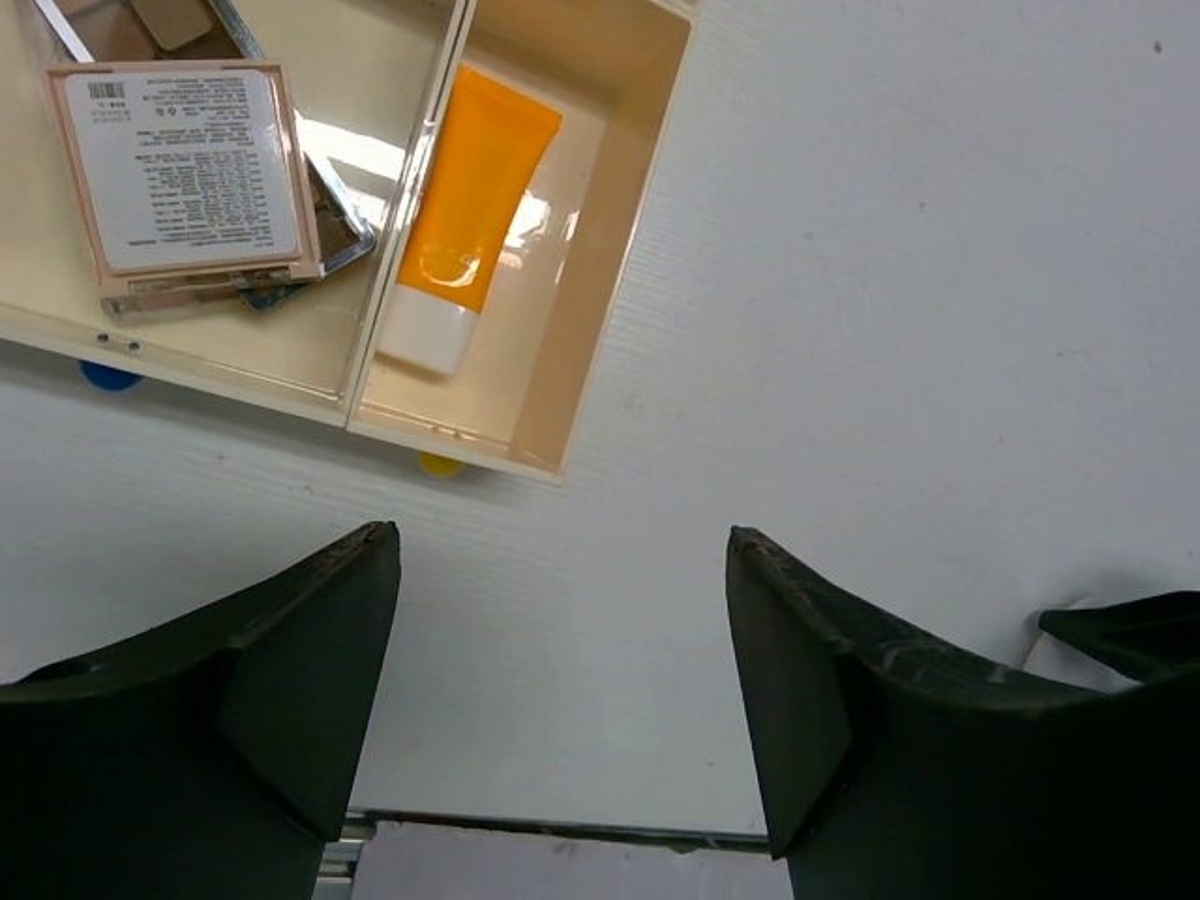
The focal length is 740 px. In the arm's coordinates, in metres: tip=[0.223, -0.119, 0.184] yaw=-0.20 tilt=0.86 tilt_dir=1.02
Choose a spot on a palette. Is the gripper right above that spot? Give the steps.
Palette: pixel (190, 179)
Spot straight below the gripper: (438, 467)
Error right in the picture ~ -0.079 m
Error up in the picture ~ 0.097 m
Picture right, in the arm's axes = (cos(yaw), sin(yaw)) = (cos(-0.20), sin(-0.20)) = (0.980, -0.199)
Picture up, in the arm's axes = (-sin(yaw), cos(yaw)) = (0.199, 0.980)
Move = error right * picture right + error up * picture up = -0.079 * (0.980, -0.199) + 0.097 * (0.199, 0.980) = (-0.058, 0.111) m
New position = tip + move = (0.223, -0.119) + (-0.058, 0.111) = (0.165, -0.008) m
Length of the move = sqrt((-0.058)**2 + 0.111**2) = 0.125 m
Lined up (within 0.02 m)? 0.125 >= 0.02, so no
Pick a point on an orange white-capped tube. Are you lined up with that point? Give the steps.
Orange white-capped tube: pixel (471, 209)
Spot straight below the gripper: (438, 467)
Error right in the picture ~ 0.018 m
Error up in the picture ~ 0.099 m
Picture right, in the arm's axes = (cos(yaw), sin(yaw)) = (cos(-0.20), sin(-0.20)) = (0.980, -0.199)
Picture up, in the arm's axes = (-sin(yaw), cos(yaw)) = (0.199, 0.980)
Move = error right * picture right + error up * picture up = 0.018 * (0.980, -0.199) + 0.099 * (0.199, 0.980) = (0.037, 0.093) m
New position = tip + move = (0.223, -0.119) + (0.037, 0.093) = (0.260, -0.026) m
Length of the move = sqrt(0.037**2 + 0.093**2) = 0.100 m
Lined up (within 0.02 m)? 0.100 >= 0.02, so no
